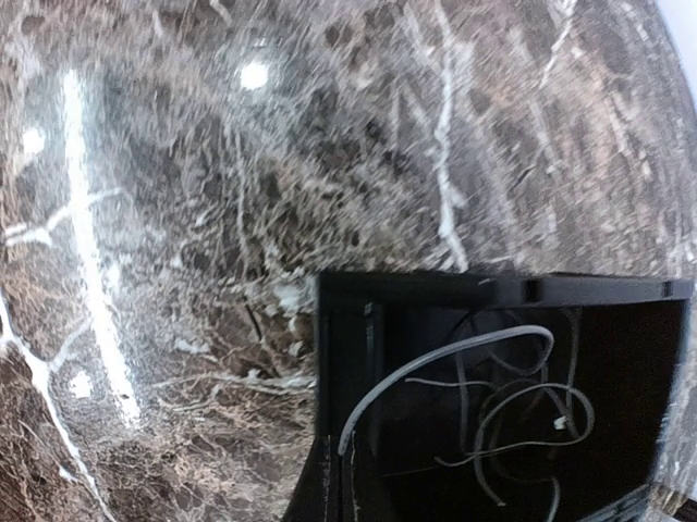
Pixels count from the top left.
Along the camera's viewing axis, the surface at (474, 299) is 10 centimetres out.
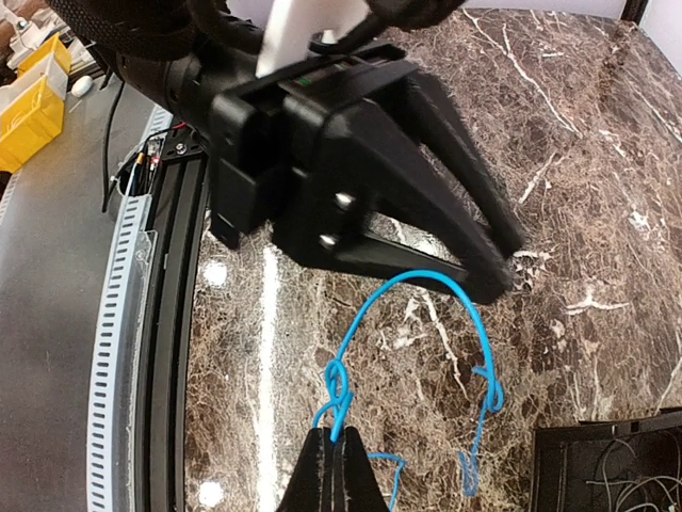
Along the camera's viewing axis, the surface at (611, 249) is 28 centimetres out.
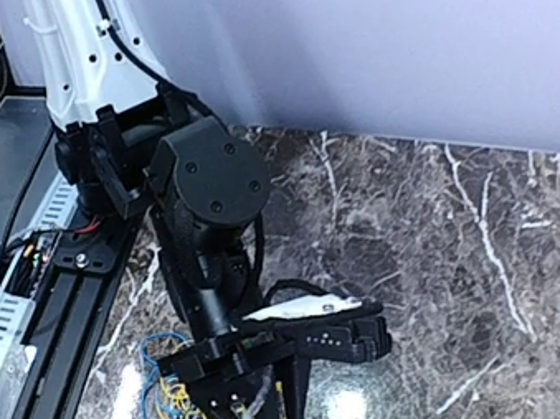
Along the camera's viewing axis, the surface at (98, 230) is 60 centimetres out.
